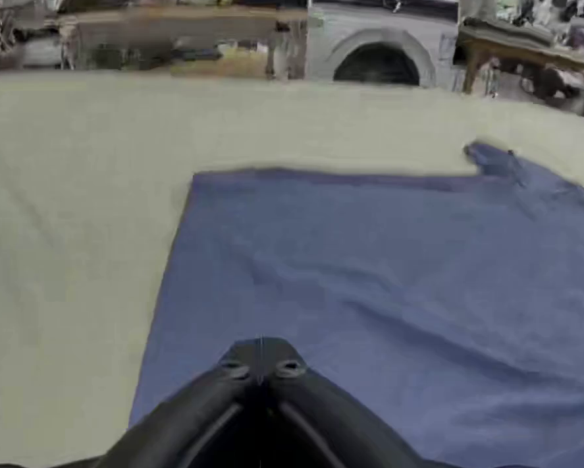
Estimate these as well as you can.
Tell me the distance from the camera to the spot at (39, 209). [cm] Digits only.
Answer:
38.9
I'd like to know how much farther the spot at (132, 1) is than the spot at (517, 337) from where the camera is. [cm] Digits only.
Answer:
80.5
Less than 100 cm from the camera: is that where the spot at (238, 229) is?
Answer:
yes
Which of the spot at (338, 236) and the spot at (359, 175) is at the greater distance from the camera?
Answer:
spot at (359, 175)
